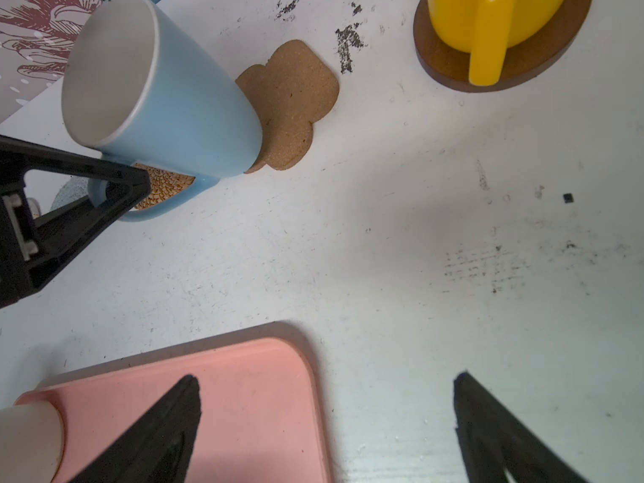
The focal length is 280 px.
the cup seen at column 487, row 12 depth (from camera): 12.4 cm
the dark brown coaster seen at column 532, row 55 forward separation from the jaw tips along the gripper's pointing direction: 15.0 cm
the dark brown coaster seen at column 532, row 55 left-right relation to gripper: Right
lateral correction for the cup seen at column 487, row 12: Right
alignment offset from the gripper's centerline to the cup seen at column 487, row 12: Right: 6.9 cm and up: 11.1 cm
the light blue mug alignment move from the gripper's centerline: Left: 9.0 cm and up: 7.5 cm
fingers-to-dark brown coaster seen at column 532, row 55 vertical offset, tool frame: Up: 9.8 cm
